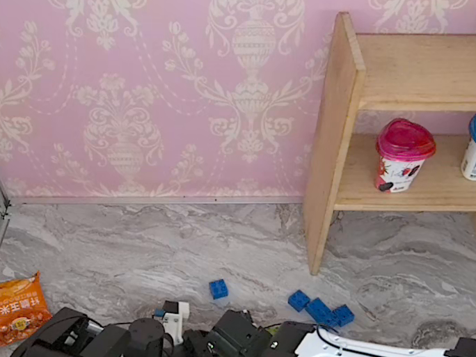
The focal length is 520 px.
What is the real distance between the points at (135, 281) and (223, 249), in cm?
20.5
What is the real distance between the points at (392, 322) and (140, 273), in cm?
52.2
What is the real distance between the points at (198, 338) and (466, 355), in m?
0.487
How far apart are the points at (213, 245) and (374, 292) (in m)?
0.356
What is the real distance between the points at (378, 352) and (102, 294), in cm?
65.1
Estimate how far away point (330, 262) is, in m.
1.118
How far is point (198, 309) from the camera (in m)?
1.037
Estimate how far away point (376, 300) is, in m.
1.052
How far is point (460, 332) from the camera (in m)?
1.009
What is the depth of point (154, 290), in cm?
106.8
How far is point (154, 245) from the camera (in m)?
1.146
